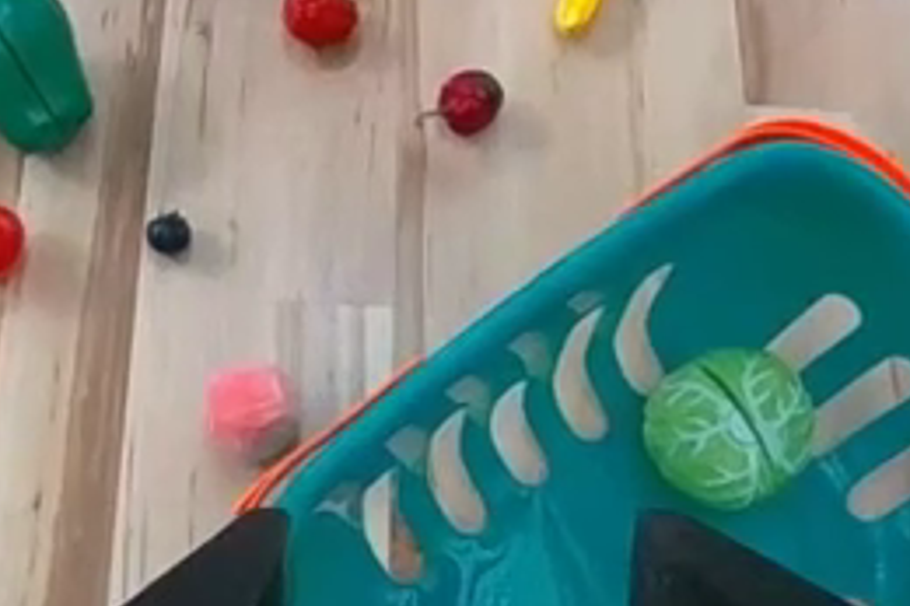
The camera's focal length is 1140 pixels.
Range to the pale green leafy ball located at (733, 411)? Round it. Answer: Around 36 cm
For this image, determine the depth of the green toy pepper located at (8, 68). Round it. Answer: Around 37 cm
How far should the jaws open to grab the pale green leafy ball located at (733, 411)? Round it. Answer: Around 5 cm
